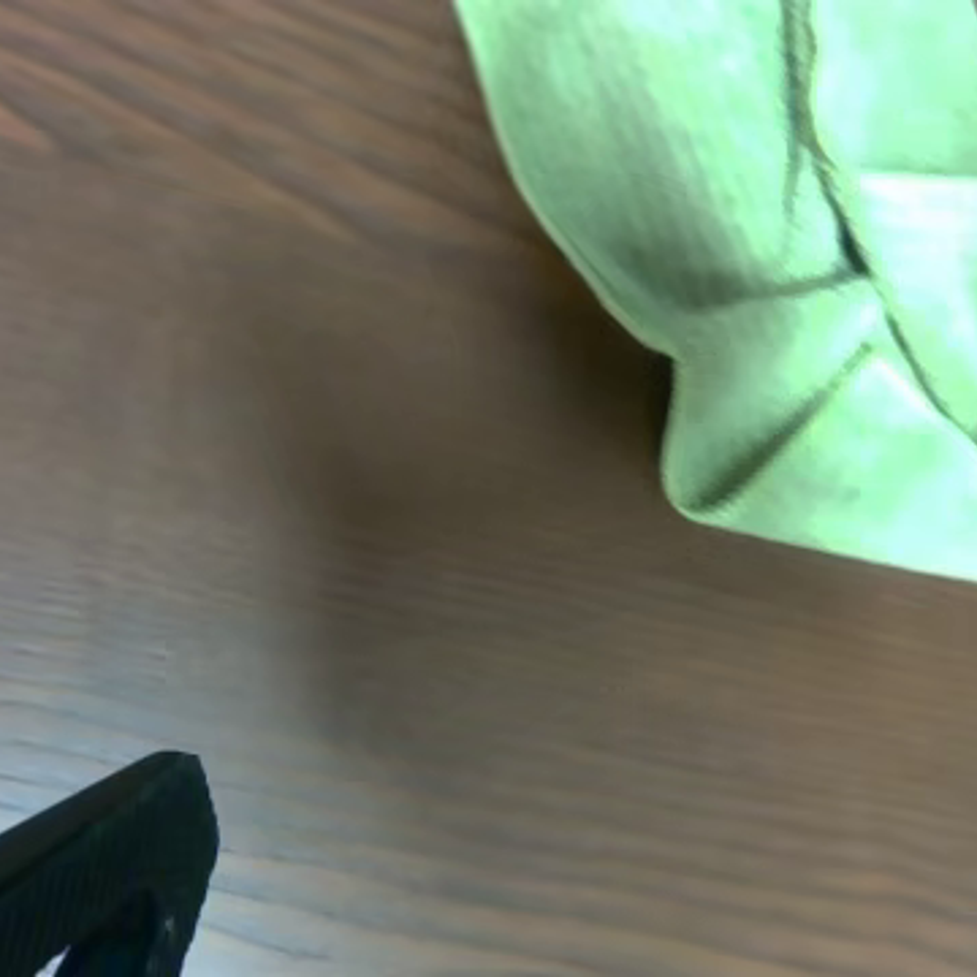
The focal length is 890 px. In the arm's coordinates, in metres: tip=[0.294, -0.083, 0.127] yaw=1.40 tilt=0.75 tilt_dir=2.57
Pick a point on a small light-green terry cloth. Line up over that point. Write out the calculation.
Small light-green terry cloth: at (796, 202)
Going straight down, the gripper lands at: (414, 735)
Gap right in the picture ≈ 0.109 m
Gap up in the picture ≈ 0.164 m
Picture right, in the arm's axes = (cos(yaw), sin(yaw)) = (cos(1.40), sin(1.40)) = (0.170, 0.985)
Picture up, in the arm's axes = (-sin(yaw), cos(yaw)) = (-0.985, 0.170)
Move = gap right × picture right + gap up × picture up = 0.109 × (0.170, 0.985) + 0.164 × (-0.985, 0.170) = (-0.143, 0.135) m
New position = tip + move = (0.294, -0.083) + (-0.143, 0.135) = (0.151, 0.052) m
Length of the move = √((-0.143)² + 0.135²) = 0.197 m
Lined up before moving (within 0.02 m)? 0.197 ≥ 0.02, so no
